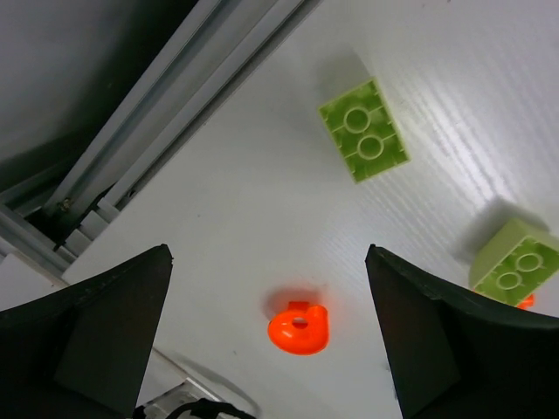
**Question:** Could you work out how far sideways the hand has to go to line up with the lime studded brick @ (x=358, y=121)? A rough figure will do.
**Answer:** Right by 46 millimetres.

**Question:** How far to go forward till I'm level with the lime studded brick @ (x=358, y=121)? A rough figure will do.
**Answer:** 64 millimetres.

